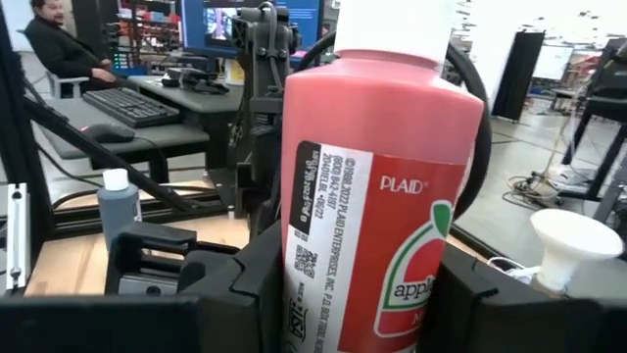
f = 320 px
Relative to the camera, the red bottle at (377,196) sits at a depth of 2.6 in.
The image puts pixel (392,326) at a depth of 2.9 in.
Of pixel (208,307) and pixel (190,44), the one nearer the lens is pixel (208,307).
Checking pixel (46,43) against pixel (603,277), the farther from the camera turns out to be pixel (46,43).
